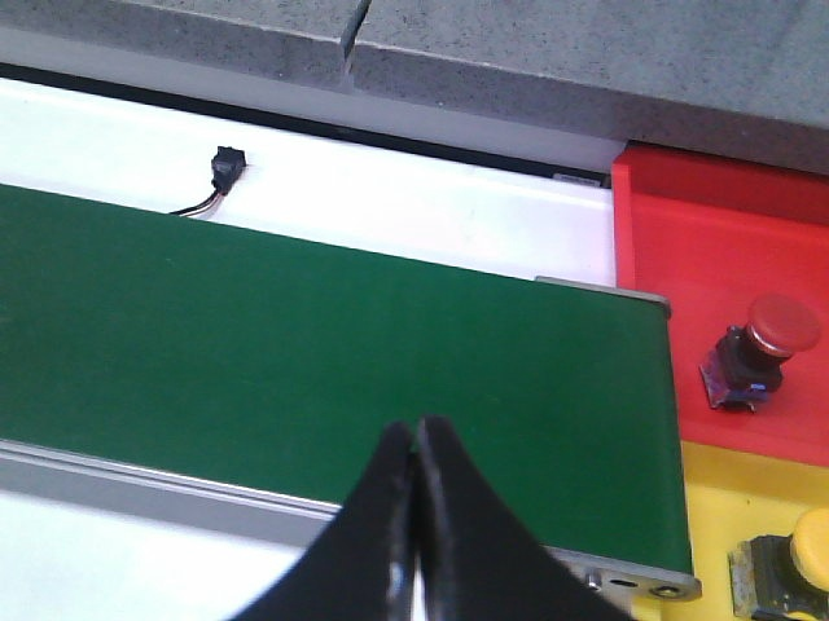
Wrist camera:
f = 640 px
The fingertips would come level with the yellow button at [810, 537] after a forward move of 131 mm.
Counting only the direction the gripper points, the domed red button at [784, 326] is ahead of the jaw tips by 228 mm.
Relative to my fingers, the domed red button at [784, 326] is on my right.
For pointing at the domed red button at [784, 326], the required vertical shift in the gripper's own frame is down.
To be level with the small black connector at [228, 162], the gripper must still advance 398 mm.
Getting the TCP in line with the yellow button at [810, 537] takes 172 mm right and 128 mm down.
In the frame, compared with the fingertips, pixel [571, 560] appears lower.
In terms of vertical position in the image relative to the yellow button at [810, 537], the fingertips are further up.
